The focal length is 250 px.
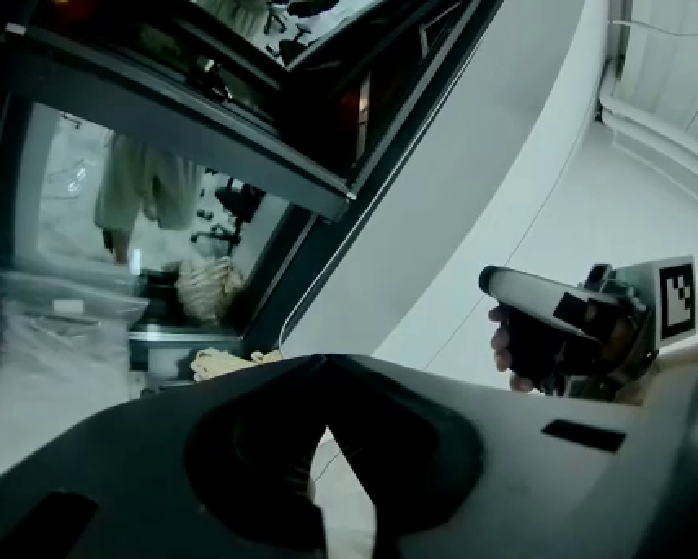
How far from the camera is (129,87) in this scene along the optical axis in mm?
198

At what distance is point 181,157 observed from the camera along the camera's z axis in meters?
0.317

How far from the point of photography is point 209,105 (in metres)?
0.289

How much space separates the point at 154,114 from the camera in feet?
0.809

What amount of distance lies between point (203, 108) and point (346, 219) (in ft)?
1.373

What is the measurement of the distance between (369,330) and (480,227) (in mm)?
339

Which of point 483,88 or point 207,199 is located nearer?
point 483,88

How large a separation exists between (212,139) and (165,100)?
99 mm

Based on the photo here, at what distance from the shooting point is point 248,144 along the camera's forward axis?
372 mm

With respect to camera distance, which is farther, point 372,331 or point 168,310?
point 168,310

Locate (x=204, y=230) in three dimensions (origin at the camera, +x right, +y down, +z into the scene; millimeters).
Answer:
(-1487, -471, 2258)

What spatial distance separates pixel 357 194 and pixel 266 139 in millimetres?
279

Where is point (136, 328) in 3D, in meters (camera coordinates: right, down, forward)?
(-0.608, 0.167, 0.577)

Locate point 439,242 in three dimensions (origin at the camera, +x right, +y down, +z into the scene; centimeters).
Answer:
(19.2, -7.6, 50.8)

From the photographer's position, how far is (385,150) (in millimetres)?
557

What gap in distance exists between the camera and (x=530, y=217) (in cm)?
95.1

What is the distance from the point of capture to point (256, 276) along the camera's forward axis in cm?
83.7

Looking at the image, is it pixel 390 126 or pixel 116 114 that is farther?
pixel 390 126

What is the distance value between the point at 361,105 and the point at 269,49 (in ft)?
9.488

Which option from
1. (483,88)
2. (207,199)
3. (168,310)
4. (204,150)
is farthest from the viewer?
(207,199)

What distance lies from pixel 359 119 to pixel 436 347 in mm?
1202

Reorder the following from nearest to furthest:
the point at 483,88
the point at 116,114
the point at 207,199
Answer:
the point at 116,114, the point at 483,88, the point at 207,199

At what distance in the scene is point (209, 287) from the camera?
81.5 centimetres
